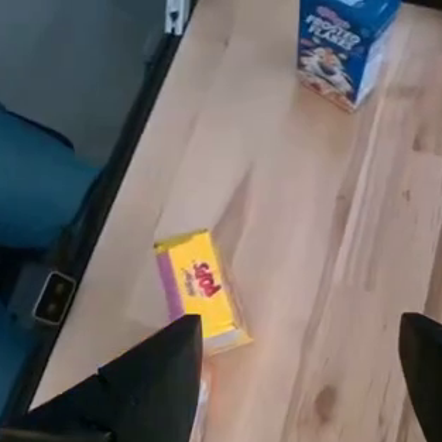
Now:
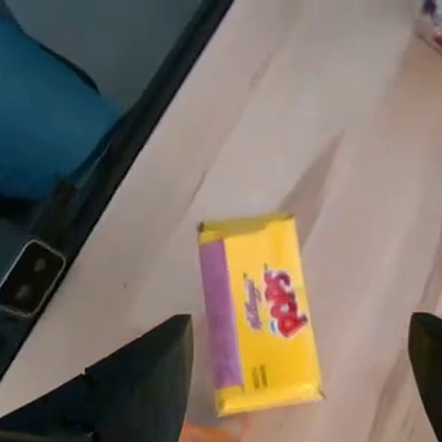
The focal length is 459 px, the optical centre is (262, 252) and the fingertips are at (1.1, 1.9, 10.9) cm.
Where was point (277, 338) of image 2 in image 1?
[205, 299]
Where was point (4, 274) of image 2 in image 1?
[39, 297]
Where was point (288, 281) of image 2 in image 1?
[208, 267]
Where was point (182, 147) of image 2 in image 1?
[144, 190]
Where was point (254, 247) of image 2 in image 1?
[187, 251]
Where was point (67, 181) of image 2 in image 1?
[67, 228]
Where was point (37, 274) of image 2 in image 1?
[58, 295]
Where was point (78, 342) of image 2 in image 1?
[93, 337]
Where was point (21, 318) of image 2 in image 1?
[52, 326]
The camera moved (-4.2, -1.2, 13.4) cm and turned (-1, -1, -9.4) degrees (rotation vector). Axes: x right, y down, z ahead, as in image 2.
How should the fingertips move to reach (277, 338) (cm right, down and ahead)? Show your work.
In image 1: (205, 299)
Lens distortion: small
Without the rotation = (205, 299) rotated by (1, 1, 9.4) degrees = (207, 282)
Parallax in x = 207 − 277 = -70 px
Pixels from centre = 207 − 262 = -55 px
Depth = (focal length × move right − pixels from centre × move ahead) / parallax = (459 × (-4.2) − (-55) × 13.4) / (-70) = (-1927.8 − (-737)) / (-70) = -1190.8 / (-70) = 17.0 cm
Right of the camera = (x − centre x) × depth / focal length = (277 − 262) × 17.0 / 459 = 0.6 cm
Down from the camera = (y − centre y) × depth / focal length = (338 − 252) × 17.0 / 459 = 3.2 cm
Offset = (right, down, depth) − fingertips = (0.6, 3.2, 17.0) − (1.1, 1.9, 10.9) = (-0.5, 1.3, 6.1) cm
Is that point where the fingertips would close? no
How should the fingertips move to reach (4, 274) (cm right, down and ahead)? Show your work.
In image 1: (39, 297)
Lens distortion: small
Without the rotation = (39, 297) rotated by (1, 1, 9.4) degrees = (45, 253)
Parallax in x = 45 − 4 = 41 px
Pixels from centre = 45 − 262 = -217 px
Depth = (focal length × move right − pixels from centre × move ahead) / parallax = (459 × (-4.2) − (-217) × 13.4) / 41 = (-1927.8 − (-2907.8)) / 41 = 980 / 41 = 23.9 cm
Right of the camera = (x − centre x) × depth / focal length = (4 − 262) × 23.9 / 459 = -13.4 cm
Down from the camera = (y − centre y) × depth / focal length = (274 − 252) × 23.9 / 459 = 1.1 cm
Offset = (right, down, depth) − fingertips = (-13.4, 1.1, 23.9) − (1.1, 1.9, 10.9) = (-14.5, -0.8, 13.0) cm
Is that point where the fingertips would close? no
